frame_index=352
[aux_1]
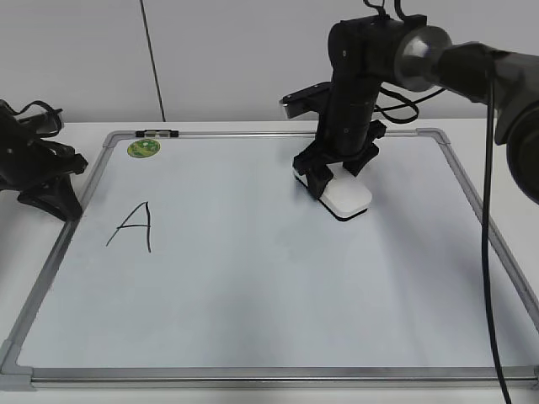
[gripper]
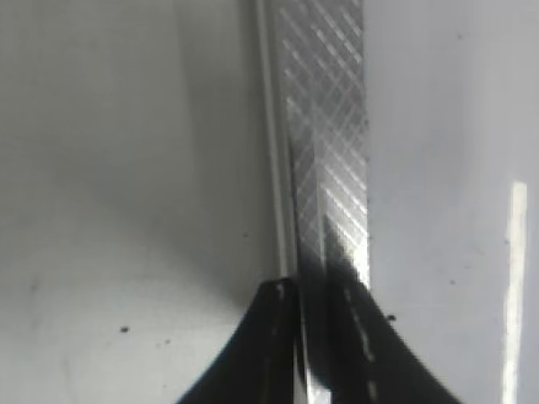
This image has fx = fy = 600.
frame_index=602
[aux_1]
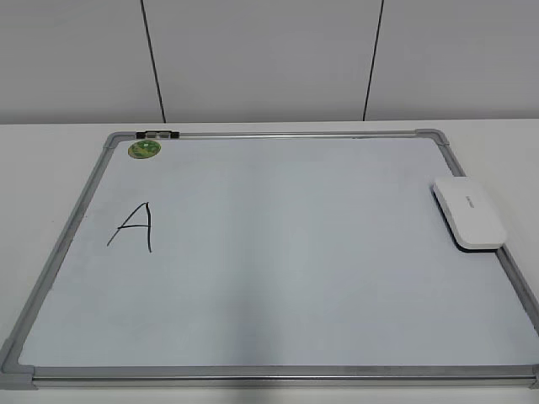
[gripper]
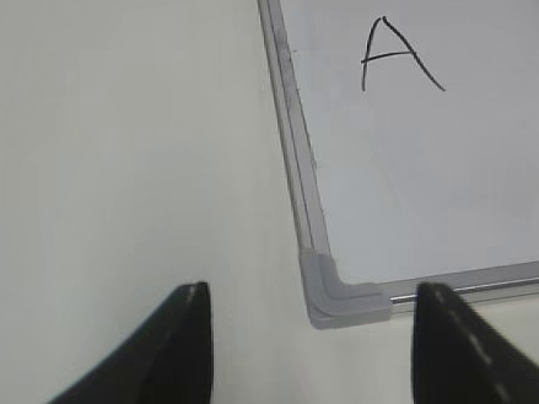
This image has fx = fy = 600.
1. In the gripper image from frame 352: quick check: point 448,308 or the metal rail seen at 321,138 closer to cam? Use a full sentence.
Of point 448,308 and the metal rail seen at 321,138, the one in front from the camera's view is the metal rail seen at 321,138.
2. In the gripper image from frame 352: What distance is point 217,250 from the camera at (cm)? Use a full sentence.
Point 217,250 appears at a camera distance of 11.7 centimeters.
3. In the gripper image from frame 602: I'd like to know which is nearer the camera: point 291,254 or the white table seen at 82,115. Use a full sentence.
From the camera's viewpoint, the closer of point 291,254 and the white table seen at 82,115 is point 291,254.
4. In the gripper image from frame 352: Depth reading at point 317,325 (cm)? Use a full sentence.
The distance between the lens and point 317,325 is 11.9 centimeters.
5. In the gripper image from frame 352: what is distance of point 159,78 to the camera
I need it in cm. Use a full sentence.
Point 159,78 is at a depth of 10.3 centimeters.
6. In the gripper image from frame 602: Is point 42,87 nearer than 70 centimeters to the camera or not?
yes
